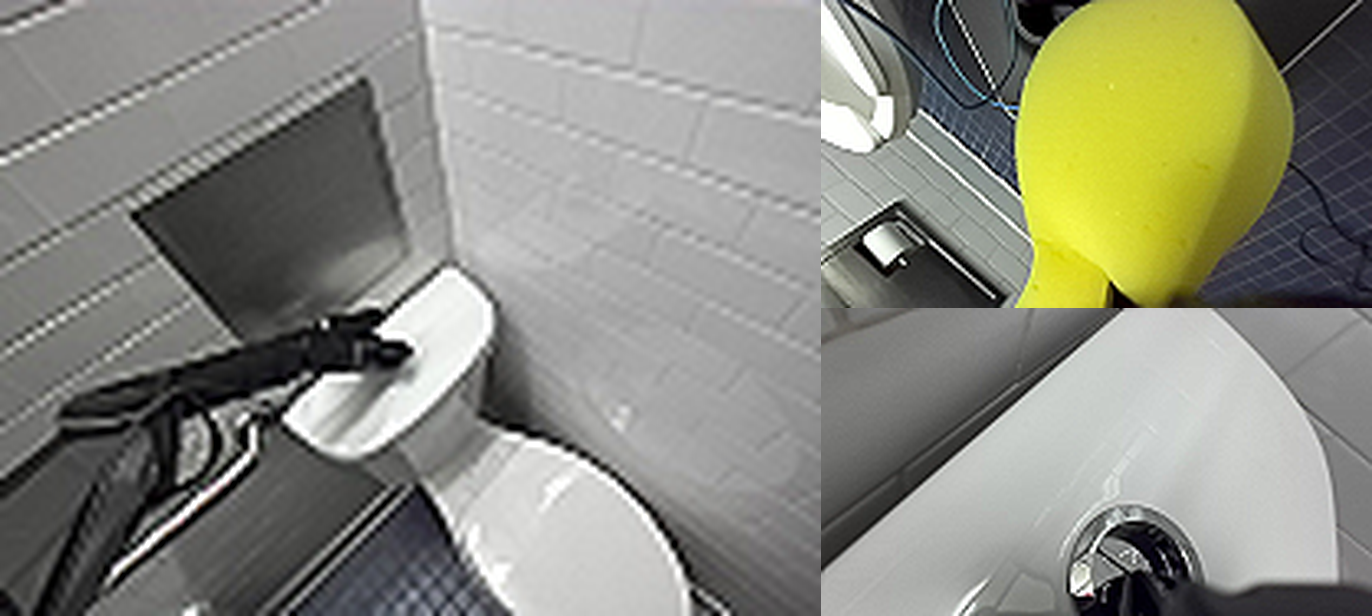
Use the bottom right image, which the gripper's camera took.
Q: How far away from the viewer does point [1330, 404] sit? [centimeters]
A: It's 28.7 cm away.
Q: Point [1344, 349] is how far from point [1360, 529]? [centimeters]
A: Around 21.9 cm.
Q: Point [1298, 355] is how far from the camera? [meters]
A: Roughly 0.285 m.
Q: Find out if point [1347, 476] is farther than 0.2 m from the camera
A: Yes.
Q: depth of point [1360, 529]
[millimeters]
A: Looks like 345 mm.
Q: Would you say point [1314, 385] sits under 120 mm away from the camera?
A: No.
